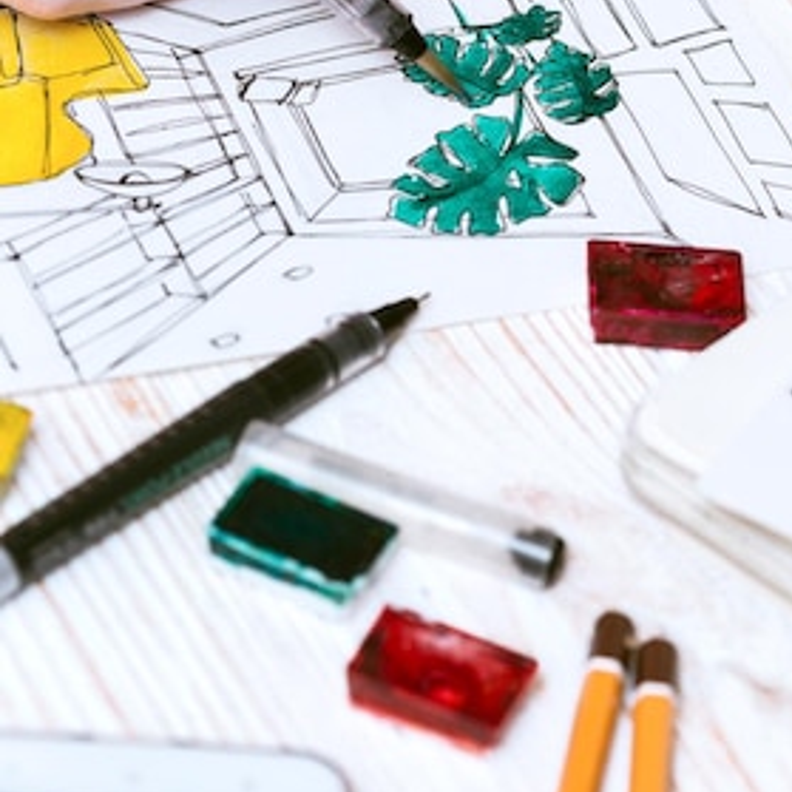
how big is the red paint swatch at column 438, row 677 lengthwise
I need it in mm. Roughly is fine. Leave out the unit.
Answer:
23
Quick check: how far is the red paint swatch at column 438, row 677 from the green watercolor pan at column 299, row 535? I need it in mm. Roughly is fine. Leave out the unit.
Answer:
30
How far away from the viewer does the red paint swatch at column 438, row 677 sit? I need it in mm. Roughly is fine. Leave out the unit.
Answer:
425
